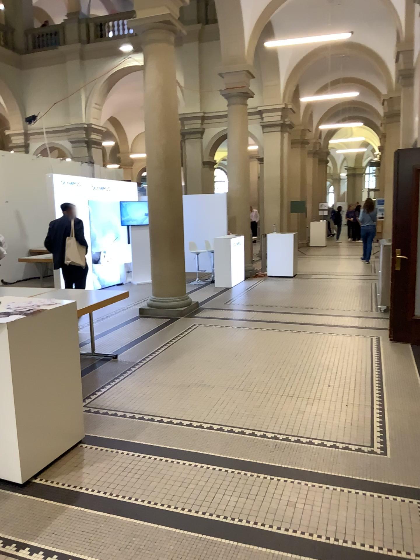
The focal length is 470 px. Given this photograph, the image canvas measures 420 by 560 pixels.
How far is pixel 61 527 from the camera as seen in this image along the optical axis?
93.4 inches

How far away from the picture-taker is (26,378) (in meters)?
2.69

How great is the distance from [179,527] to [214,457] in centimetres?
68

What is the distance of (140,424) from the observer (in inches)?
136

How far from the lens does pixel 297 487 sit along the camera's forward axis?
2.64 m

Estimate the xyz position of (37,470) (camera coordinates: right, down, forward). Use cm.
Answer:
(-106, 117, 285)

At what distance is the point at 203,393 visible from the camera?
4016mm

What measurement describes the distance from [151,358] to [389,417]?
2.46 m

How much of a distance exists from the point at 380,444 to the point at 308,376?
125cm

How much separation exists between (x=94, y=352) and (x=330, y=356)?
8.14 feet

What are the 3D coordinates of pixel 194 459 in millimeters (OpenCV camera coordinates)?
(-103, 1154, 2969)

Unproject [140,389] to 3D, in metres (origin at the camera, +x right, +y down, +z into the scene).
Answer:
(-0.63, 0.99, 4.14)

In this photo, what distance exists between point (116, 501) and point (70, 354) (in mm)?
979

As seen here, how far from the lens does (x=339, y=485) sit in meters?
2.65

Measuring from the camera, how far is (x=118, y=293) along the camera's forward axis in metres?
4.85

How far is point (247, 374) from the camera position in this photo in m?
4.44

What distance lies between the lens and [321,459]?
2.94 metres
